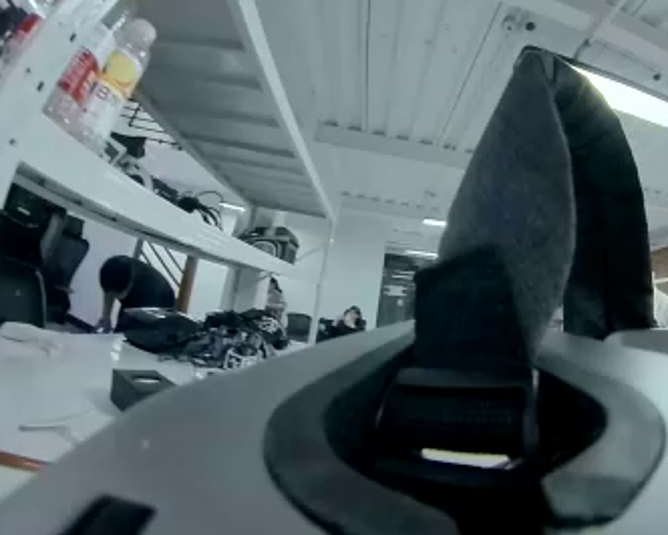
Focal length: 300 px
<question>Is the spot at (341, 119) or is the spot at (393, 61) the farther one from the camera?</question>
<answer>spot at (341, 119)</answer>
<question>From where the camera sits, does the spot at (194, 125) lie nearer than the spot at (236, 3)? Answer yes or no.</question>
<answer>No</answer>
<question>please estimate depth for the spot at (200, 204)
(Unit: centimetres)</question>
<answer>109.5</answer>
<question>How distant is the spot at (258, 214) from the spot at (200, 204) in centimetres?</question>
<answer>116.2</answer>
<question>Of the two, the spot at (258, 214) and the spot at (646, 15), which is closest to the camera?</question>
<answer>spot at (646, 15)</answer>
<question>Q: distance between the spot at (393, 61) and the spot at (236, 3) in centimetres?</question>
<answer>165.9</answer>
<question>Estimate the true distance between the spot at (646, 15) and the spot at (341, 119). (Unit: centimetres)</question>
<answer>261.1</answer>
